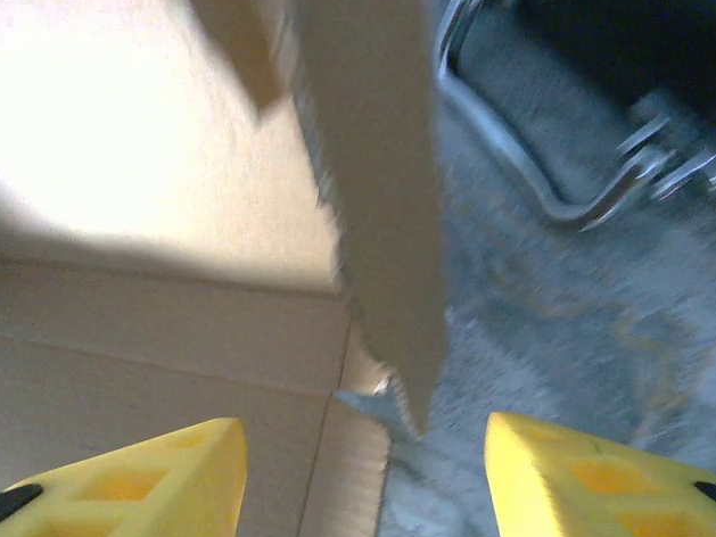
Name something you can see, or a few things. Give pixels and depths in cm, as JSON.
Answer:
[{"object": "metal handle", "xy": [532, 166], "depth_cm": 15.4}]

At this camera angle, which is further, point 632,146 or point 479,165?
point 479,165

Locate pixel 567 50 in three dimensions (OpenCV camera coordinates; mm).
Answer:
(73, -76, 152)

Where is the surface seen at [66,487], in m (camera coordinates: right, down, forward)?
(-0.043, 0.032, 0.065)

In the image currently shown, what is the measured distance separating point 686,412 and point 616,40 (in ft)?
0.35

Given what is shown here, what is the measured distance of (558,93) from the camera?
16.7 cm

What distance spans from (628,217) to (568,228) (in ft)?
0.06

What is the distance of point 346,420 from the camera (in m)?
0.17

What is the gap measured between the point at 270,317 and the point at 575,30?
15.2 centimetres

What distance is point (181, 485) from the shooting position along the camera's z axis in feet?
0.21

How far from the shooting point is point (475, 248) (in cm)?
16.4

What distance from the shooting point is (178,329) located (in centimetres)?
20.5

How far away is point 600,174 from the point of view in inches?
5.99

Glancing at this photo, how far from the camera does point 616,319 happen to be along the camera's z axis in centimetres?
13.9

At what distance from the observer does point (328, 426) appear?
168 millimetres

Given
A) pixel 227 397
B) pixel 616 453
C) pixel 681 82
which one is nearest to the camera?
pixel 616 453

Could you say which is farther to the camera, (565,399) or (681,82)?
(565,399)

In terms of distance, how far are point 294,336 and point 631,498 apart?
0.14 metres
